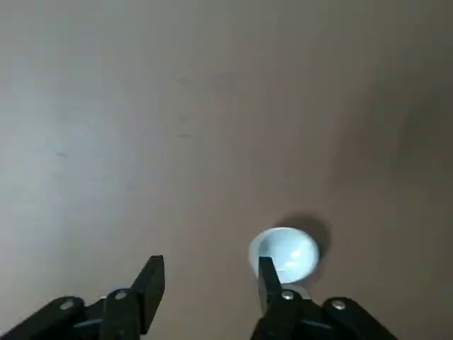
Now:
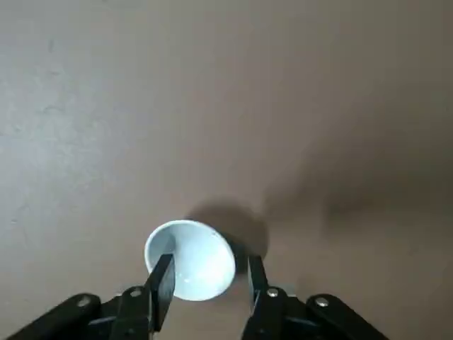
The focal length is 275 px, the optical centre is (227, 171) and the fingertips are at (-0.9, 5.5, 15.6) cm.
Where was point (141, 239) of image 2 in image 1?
[244, 244]
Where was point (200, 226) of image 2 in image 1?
[295, 229]
